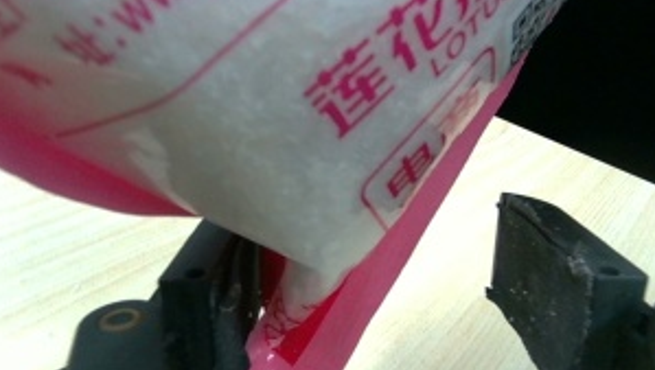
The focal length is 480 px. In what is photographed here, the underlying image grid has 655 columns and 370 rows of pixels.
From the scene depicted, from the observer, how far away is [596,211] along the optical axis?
9.82 inches

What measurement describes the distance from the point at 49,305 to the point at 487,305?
15.8 cm

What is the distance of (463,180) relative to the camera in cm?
26.1

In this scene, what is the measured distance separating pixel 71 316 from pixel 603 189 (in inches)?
10.68

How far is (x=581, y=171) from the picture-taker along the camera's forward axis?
0.933ft

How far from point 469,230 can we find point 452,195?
1.12 inches

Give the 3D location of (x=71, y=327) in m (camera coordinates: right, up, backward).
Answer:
(-0.083, -0.046, -0.155)

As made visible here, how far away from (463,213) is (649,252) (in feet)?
0.30

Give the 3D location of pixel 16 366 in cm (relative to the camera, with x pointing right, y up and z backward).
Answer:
(-9.2, -5.4, -14.2)

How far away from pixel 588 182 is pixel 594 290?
23.4 cm

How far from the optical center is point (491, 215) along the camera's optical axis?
0.24 meters

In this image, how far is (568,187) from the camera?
26.7 cm

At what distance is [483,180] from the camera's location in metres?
0.26

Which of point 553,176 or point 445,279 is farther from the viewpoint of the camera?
point 553,176

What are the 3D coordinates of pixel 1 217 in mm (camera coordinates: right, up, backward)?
(-131, -13, -194)

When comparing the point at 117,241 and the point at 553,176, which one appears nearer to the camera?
the point at 117,241

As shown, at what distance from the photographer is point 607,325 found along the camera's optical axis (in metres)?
0.07

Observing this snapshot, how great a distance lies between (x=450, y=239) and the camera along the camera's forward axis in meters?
0.22

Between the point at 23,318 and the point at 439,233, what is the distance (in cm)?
16.5

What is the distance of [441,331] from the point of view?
0.558 ft
